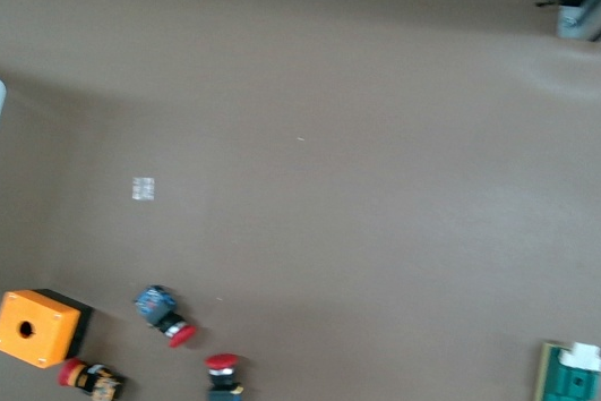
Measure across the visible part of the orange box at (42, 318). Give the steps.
Real size ≈ 9.2 cm
Endpoints: (28, 362), (52, 291)
Apparent size = √((52 - 28)² + (362 - 291)²) = 75 px
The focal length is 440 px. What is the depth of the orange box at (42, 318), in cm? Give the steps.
Depth = focal length · real size / apparent size = 440 · 9.2 / 75 = 54.0 cm
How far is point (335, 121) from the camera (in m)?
0.54
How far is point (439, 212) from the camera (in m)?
0.52
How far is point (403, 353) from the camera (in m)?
0.53
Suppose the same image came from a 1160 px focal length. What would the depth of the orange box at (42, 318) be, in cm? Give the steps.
Depth = focal length · real size / apparent size = 1160 · 9.2 / 75 = 142.3 cm
